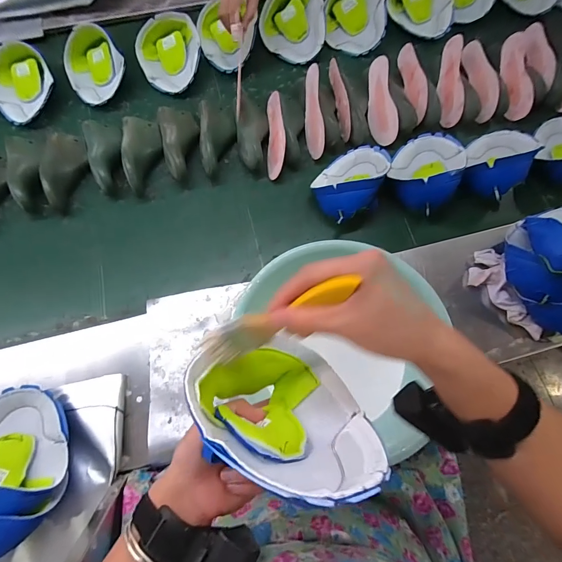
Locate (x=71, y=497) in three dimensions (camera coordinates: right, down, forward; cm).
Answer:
(-30.5, 31.4, 48.6)

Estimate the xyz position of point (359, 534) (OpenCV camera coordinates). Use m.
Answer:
(0.084, 0.271, 0.358)

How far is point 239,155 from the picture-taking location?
2.417ft

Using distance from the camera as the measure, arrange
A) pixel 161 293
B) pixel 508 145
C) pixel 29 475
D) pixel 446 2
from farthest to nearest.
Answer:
1. pixel 446 2
2. pixel 508 145
3. pixel 161 293
4. pixel 29 475

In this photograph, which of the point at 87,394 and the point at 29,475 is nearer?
the point at 29,475

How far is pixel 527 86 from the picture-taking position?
0.740 m

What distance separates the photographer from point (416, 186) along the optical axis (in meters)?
0.635

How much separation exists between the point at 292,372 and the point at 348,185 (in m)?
0.394

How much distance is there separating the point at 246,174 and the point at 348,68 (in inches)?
15.32

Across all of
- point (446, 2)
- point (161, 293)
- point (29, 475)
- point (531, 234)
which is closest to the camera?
point (29, 475)

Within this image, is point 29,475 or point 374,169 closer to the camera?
point 29,475

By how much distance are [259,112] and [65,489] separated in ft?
2.511

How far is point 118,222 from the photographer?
2.226 feet

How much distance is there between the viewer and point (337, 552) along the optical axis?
0.283m

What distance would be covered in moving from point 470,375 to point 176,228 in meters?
0.595

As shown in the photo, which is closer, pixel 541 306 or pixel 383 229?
pixel 541 306

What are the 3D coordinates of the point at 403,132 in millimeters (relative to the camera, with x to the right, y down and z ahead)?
(268, -325, 730)

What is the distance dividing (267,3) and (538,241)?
80.9cm

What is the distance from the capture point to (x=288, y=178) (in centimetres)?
71.9

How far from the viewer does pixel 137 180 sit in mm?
679

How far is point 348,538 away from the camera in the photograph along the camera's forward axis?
347mm

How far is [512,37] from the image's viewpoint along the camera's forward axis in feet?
2.520

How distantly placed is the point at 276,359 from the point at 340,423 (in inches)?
3.39
